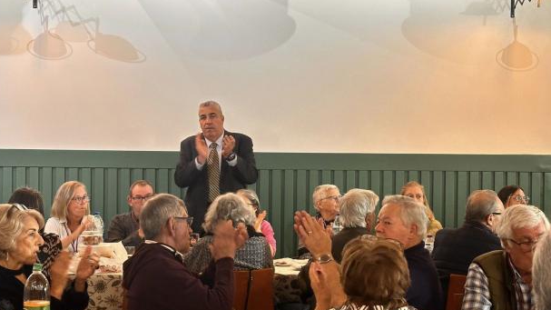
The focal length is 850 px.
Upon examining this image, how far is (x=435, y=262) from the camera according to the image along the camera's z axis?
4.93 metres

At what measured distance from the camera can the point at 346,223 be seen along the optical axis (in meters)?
5.30

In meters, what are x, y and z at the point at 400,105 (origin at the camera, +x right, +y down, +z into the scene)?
(1.31, -0.51, 8.95)

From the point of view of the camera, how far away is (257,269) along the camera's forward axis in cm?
477

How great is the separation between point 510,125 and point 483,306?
18.2 ft

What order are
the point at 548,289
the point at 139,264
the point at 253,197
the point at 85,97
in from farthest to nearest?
the point at 85,97, the point at 253,197, the point at 139,264, the point at 548,289

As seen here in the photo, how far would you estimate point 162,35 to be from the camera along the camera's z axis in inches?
340

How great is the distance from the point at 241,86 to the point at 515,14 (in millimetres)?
2973

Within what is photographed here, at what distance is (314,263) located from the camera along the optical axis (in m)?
3.53

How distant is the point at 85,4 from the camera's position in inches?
337

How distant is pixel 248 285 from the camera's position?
462 centimetres

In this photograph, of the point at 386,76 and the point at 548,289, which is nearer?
the point at 548,289

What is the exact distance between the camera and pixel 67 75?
337 inches

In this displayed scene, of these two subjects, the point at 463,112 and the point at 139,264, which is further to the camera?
the point at 463,112

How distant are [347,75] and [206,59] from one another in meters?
1.47

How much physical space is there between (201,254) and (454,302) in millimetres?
1383

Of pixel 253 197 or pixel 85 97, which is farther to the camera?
pixel 85 97

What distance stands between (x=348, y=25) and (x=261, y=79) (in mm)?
1068

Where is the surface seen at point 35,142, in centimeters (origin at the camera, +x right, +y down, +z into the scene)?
(-242, -13, 855)

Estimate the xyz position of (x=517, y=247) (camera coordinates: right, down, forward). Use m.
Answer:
(1.10, 0.42, 3.90)

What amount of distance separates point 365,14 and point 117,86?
8.75 feet

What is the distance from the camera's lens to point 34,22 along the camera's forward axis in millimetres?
8516

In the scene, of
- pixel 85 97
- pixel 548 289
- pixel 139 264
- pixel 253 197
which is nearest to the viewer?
pixel 548 289
